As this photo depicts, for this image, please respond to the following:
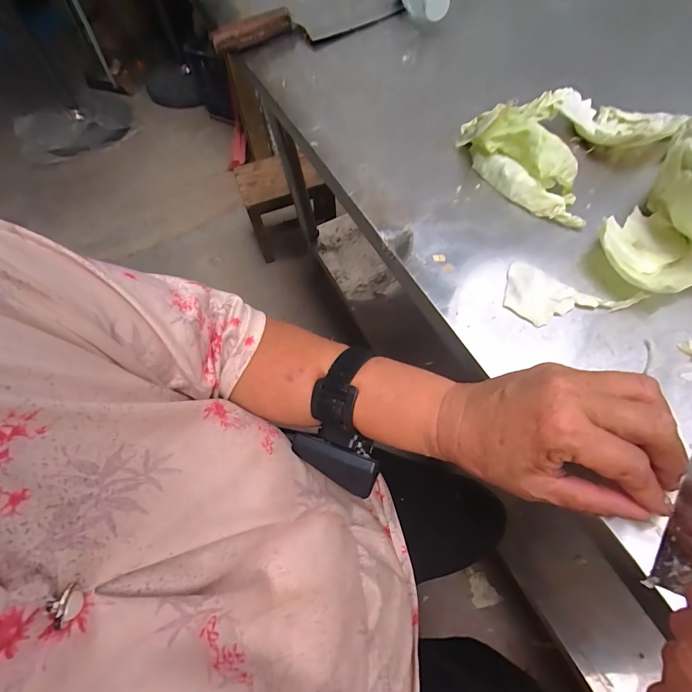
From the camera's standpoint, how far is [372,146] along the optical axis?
40.2 cm

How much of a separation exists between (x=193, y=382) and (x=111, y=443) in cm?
8.3

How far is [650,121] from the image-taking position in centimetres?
39.3

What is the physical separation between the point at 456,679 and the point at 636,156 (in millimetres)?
627

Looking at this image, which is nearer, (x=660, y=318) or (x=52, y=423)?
(x=52, y=423)

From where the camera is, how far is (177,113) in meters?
1.896

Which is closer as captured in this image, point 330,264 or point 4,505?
point 4,505

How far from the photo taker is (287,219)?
129.5 centimetres

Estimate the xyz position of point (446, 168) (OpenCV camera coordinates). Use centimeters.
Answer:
(10.5, -18.5, 38.4)

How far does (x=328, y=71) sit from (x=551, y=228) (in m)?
0.377

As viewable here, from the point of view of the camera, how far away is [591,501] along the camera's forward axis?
0.690 feet

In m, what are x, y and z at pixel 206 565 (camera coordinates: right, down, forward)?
(-0.075, 0.118, 0.198)

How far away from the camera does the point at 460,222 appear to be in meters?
0.348

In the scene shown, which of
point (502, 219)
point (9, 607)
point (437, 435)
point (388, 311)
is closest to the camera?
point (9, 607)

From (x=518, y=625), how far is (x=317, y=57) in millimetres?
1169

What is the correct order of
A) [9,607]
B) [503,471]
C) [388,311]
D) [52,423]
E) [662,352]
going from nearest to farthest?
[9,607] → [52,423] → [503,471] → [662,352] → [388,311]

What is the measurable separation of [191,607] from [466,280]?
0.949 ft

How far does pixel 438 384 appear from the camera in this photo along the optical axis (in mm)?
267

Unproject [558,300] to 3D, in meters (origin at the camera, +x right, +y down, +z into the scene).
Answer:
(0.171, -0.036, 0.295)

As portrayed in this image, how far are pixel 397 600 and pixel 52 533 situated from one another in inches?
11.59

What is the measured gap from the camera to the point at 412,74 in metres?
0.485

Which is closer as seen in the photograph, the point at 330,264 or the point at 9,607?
the point at 9,607

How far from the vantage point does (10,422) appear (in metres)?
0.153
